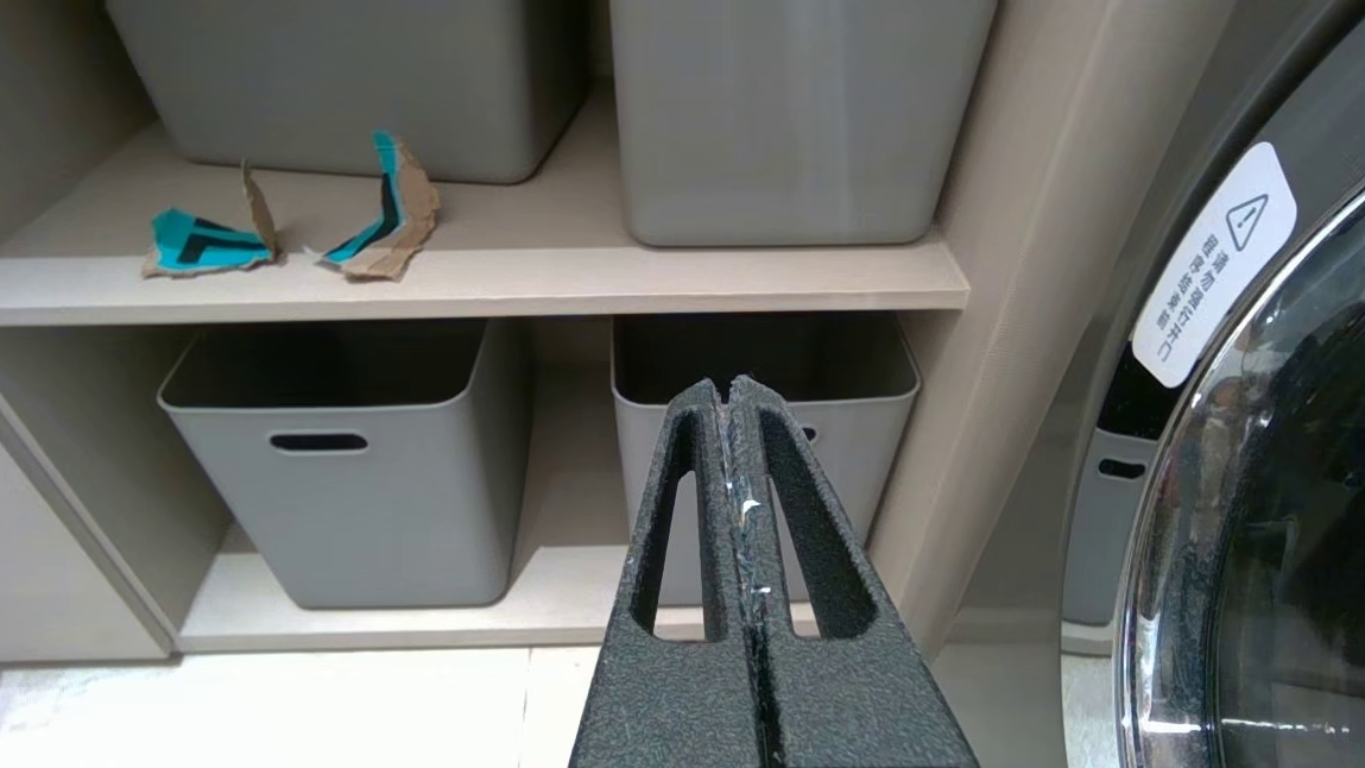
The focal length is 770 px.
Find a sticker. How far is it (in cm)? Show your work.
Pixel: (1242, 230)
Endpoints: (1142, 364), (1282, 173)
Apparent size = √((1282 − 1142)² + (364 − 173)²) = 237 px
True size ≈ 9.8 cm
Depth = focal length × true size ÷ apparent size = 770 × 9.8 ÷ 237 = 31.8 cm
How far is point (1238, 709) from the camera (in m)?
0.332
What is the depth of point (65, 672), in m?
0.795
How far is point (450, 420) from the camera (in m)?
0.625
